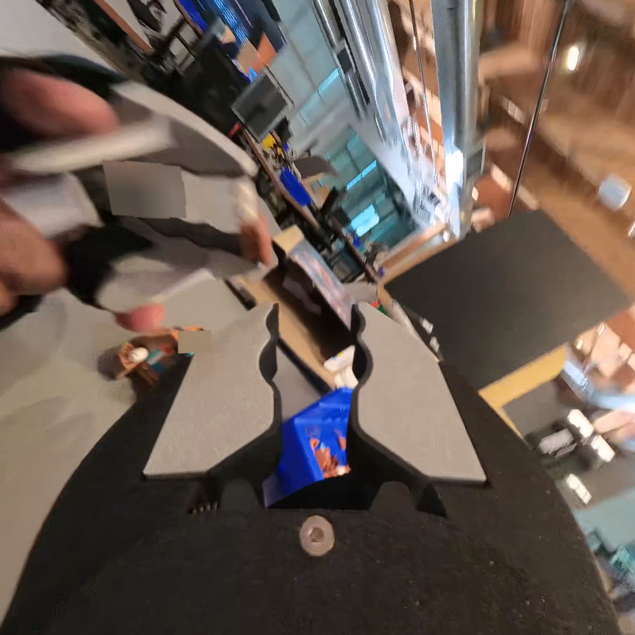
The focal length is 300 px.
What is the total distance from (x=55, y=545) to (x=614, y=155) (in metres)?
4.183

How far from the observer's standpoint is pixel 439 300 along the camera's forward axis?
2.097 feet

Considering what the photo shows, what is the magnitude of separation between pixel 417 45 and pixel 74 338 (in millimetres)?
5630

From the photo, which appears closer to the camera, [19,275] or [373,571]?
[373,571]

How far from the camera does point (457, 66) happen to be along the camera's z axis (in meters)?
2.981

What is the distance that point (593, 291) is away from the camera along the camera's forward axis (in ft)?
2.037

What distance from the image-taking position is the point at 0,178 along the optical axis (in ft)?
0.417

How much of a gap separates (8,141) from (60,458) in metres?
0.151

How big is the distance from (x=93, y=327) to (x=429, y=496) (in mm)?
251

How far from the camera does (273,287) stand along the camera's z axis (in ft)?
1.913

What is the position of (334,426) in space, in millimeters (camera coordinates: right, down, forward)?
(22, 134, 366)

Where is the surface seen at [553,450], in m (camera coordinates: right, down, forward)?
(2.804, 1.590, 3.561)

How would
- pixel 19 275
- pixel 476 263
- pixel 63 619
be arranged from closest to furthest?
1. pixel 63 619
2. pixel 19 275
3. pixel 476 263

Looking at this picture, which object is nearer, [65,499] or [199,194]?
[65,499]

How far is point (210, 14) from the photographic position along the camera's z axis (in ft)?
15.466

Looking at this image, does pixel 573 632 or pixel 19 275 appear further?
pixel 19 275

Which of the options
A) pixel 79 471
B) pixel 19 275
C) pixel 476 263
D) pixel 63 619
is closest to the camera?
pixel 63 619

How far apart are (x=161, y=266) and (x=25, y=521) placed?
0.437 ft

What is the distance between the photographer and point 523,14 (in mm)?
3031

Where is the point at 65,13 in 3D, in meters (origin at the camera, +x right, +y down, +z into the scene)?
(-2.085, -2.513, 2.575)

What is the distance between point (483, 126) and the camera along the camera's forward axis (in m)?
4.594

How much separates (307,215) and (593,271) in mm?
2397

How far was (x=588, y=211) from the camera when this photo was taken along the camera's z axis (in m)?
3.811
